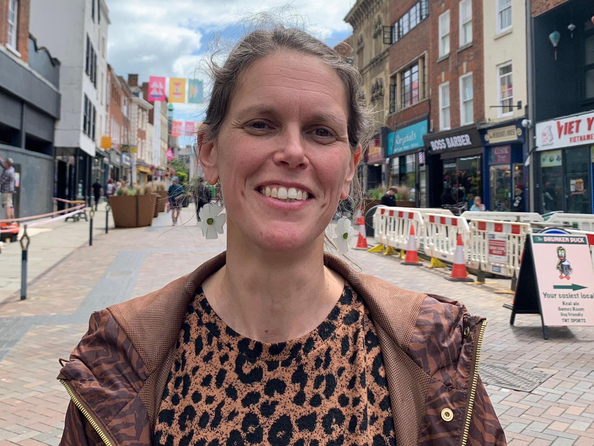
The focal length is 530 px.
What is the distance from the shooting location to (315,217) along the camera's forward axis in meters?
1.39

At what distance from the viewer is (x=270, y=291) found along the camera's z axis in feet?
4.83

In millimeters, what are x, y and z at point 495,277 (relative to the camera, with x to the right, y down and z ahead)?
(3700, 1015, 9948)

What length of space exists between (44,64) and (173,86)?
34.9 ft

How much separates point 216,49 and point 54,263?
1042 centimetres

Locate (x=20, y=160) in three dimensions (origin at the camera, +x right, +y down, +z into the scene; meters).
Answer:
(-9.26, -2.09, 17.68)

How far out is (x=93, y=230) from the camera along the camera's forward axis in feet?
62.9

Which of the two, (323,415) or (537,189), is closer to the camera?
(323,415)

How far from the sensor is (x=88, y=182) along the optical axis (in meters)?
31.4

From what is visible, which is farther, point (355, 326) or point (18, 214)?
point (18, 214)

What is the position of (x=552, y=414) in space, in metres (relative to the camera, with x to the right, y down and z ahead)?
(1.82, 1.36, 3.80)

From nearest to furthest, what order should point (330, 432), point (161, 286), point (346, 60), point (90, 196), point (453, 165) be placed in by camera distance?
point (330, 432)
point (346, 60)
point (161, 286)
point (453, 165)
point (90, 196)

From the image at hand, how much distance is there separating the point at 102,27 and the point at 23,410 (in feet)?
115

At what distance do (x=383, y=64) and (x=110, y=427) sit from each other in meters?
31.1

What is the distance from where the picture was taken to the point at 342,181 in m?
1.50

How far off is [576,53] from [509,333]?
15.2 metres

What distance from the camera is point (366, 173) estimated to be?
92.0 inches

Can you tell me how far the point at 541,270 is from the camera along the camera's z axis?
616 cm

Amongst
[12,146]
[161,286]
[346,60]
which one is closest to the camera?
[346,60]

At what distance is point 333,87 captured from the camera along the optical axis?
1473mm

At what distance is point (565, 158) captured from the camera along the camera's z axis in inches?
656

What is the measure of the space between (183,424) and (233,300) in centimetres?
35

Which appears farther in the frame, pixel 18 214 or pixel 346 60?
pixel 18 214
